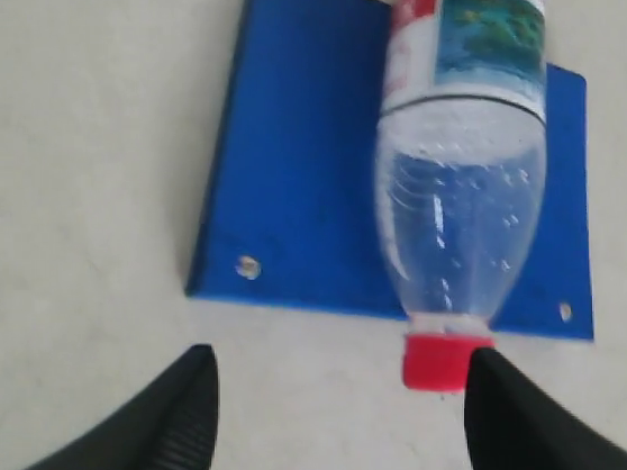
Is the bottle at (461, 169) positioned to the left or right of the gripper in this frame?
A) left
B) right
B)
From the fingertips, how far forward (along the gripper axis) is the bottle at (461, 169)?
A) 8.6 centimetres
B) 16.3 centimetres
C) 4.6 centimetres
A)
Relative to the gripper, where exactly is the blue binder at (289, 204): left/right, above/below, ahead/behind?
A) 2.4 centimetres right / 0.8 centimetres up / 10.8 centimetres forward
B) 2.4 centimetres left / 0.8 centimetres up / 10.8 centimetres forward
B)
As viewed from the wrist camera, by how much is the bottle at (461, 169) above or below the gripper's line?
A) 2.7 centimetres up
B) 2.7 centimetres down
A)
